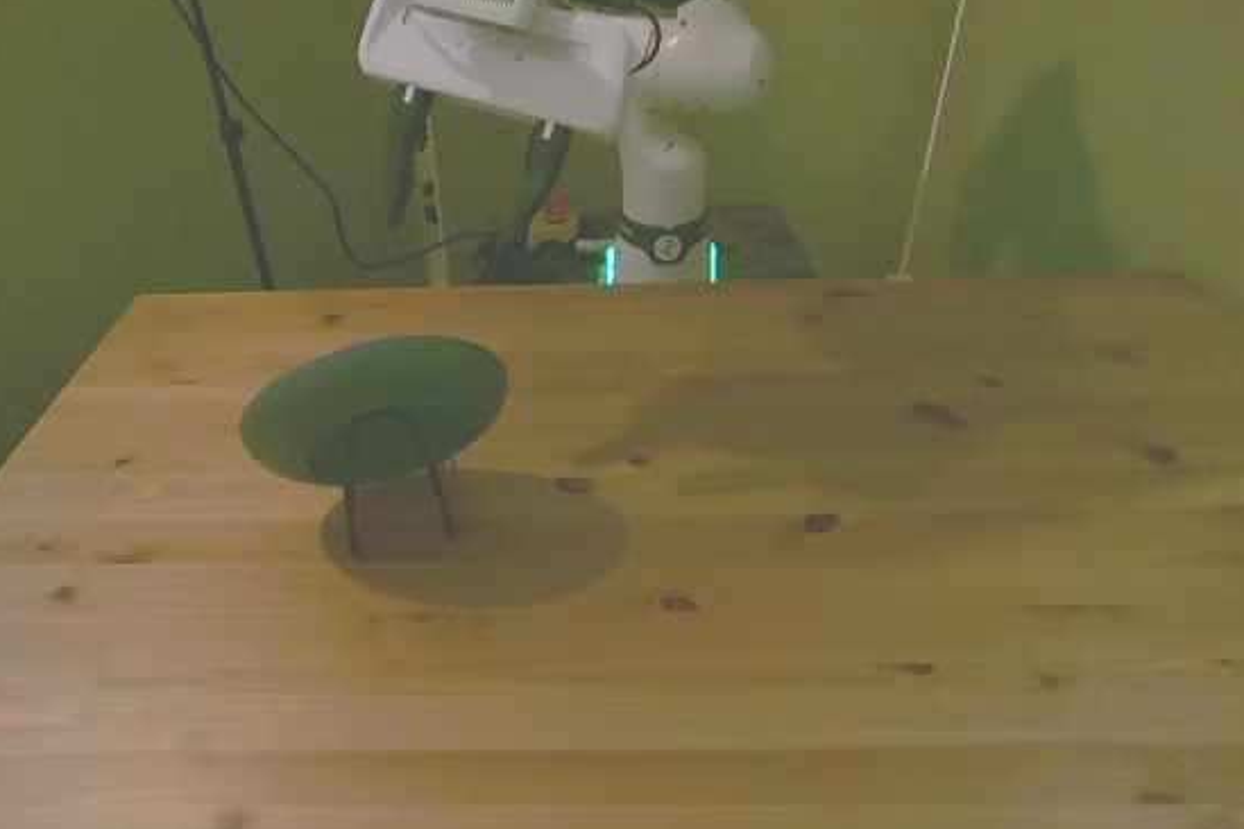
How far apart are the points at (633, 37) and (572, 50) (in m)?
0.042
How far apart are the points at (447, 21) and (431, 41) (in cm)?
1.8
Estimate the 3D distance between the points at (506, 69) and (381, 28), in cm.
10.1
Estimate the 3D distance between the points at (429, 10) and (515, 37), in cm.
6.9
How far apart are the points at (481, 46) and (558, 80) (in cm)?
6.2
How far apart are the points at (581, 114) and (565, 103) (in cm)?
1.4
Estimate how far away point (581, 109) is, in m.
0.591
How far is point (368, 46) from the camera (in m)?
0.637
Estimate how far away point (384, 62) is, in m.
0.636
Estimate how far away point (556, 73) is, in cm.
59.6
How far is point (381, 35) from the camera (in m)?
0.635
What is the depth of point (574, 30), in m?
0.592
